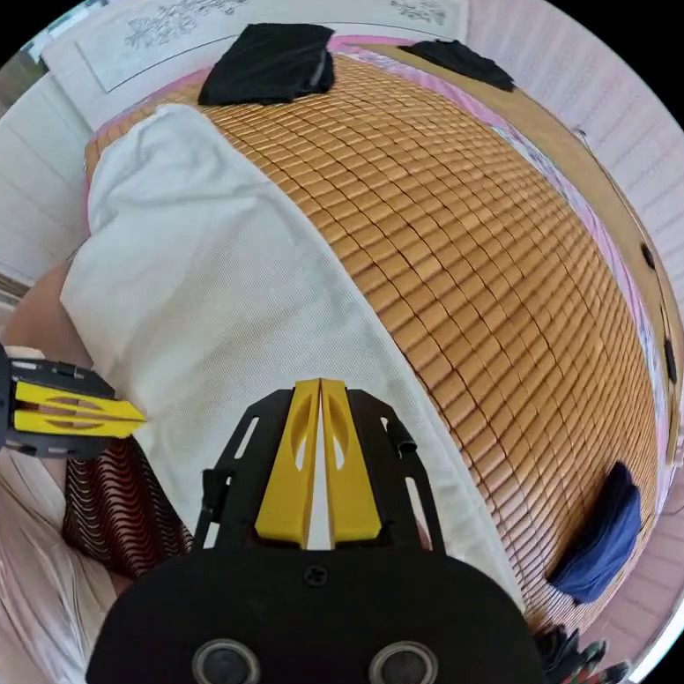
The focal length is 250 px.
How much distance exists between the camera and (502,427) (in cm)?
20.3

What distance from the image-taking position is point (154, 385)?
18.3 centimetres

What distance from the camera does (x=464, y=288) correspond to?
0.816 feet

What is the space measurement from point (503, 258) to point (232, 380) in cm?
33.3

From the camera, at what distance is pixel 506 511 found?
178 mm

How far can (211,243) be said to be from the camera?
0.739 ft

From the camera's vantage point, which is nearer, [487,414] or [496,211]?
[487,414]

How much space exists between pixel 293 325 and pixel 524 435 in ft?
0.835

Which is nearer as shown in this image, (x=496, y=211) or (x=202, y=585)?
(x=202, y=585)

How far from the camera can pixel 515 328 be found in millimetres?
239

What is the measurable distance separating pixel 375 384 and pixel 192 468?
0.590ft

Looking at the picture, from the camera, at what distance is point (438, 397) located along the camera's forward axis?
0.211 metres

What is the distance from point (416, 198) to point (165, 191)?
1.040ft

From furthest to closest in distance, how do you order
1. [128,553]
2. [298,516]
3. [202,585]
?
[128,553], [298,516], [202,585]

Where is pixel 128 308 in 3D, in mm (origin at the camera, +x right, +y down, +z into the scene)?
(-223, -45, 199)

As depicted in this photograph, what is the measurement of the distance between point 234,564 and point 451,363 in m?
0.228

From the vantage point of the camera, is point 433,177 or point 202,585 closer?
point 202,585

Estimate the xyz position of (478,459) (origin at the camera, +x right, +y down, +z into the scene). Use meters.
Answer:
(0.131, 0.104, 0.194)

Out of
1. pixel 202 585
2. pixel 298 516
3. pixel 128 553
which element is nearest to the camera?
pixel 202 585

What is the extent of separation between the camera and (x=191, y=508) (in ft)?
0.527

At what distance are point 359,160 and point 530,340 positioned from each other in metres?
0.298

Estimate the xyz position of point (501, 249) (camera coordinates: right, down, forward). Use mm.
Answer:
(202, -122, 269)

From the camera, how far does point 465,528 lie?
170mm
